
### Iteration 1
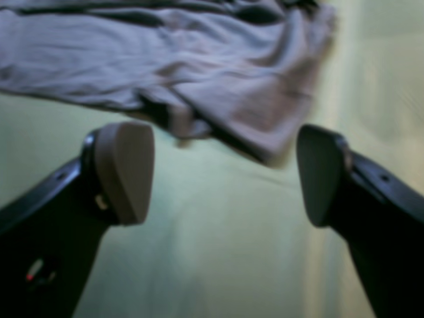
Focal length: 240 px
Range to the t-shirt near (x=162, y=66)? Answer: about 33.5 cm

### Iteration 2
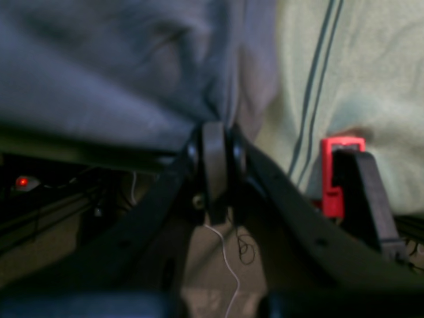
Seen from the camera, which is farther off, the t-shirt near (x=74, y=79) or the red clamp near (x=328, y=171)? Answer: the red clamp
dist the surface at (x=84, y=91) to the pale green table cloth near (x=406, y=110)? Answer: about 21.3 cm
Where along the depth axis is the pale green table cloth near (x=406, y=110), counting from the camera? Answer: about 16.6 cm

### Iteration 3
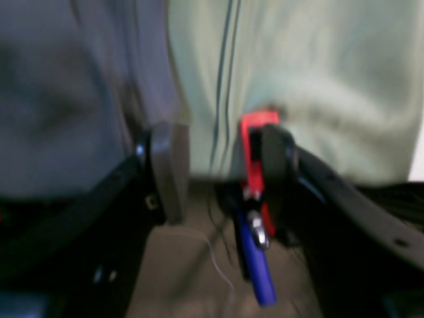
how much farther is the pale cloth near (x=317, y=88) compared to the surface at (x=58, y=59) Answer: about 2.7 cm
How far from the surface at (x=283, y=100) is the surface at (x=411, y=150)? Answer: about 13.3 cm

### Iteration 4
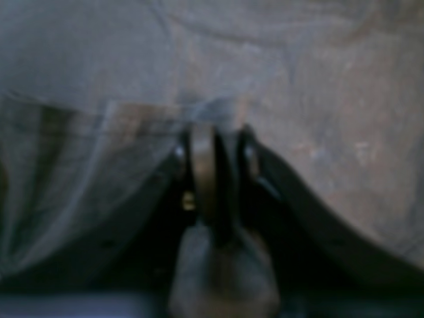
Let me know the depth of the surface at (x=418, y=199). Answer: about 11.2 cm

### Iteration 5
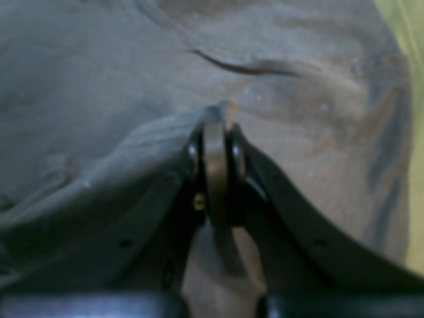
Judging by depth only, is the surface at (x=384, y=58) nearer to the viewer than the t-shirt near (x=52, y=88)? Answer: yes
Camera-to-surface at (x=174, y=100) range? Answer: about 17.0 cm

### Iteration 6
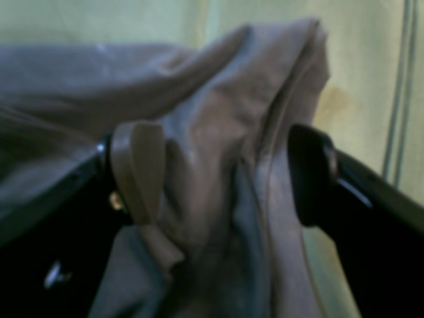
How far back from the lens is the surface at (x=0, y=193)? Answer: about 12.8 cm
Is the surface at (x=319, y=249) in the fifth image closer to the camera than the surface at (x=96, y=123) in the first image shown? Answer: yes
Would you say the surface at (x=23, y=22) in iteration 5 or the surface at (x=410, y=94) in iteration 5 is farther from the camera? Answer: the surface at (x=23, y=22) in iteration 5
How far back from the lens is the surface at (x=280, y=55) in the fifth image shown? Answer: about 16.4 cm
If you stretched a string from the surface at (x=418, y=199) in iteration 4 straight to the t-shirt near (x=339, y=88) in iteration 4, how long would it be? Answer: about 6.7 cm
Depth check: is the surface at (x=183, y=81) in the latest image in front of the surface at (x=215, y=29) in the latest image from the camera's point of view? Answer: yes
